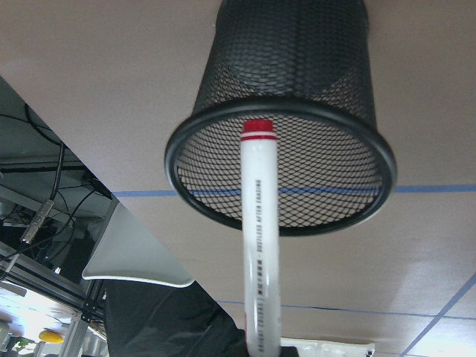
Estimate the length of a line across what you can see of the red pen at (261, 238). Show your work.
Physical span ≈ 1.3 cm
Edge pixels: (243, 239), (278, 238)
Span in pixels = √((278 − 243)² + (239 − 238)²) = 35 px
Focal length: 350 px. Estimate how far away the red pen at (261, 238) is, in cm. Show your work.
Distance from the camera = focal length × physical span / span in pixels = 350 × 1.3 / 35 = 13.0 cm
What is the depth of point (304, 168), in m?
0.194
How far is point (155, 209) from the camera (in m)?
0.395
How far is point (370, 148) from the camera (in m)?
0.115
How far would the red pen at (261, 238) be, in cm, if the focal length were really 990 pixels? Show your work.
Distance from the camera = focal length × physical span / span in pixels = 990 × 1.3 / 35 = 36.8 cm
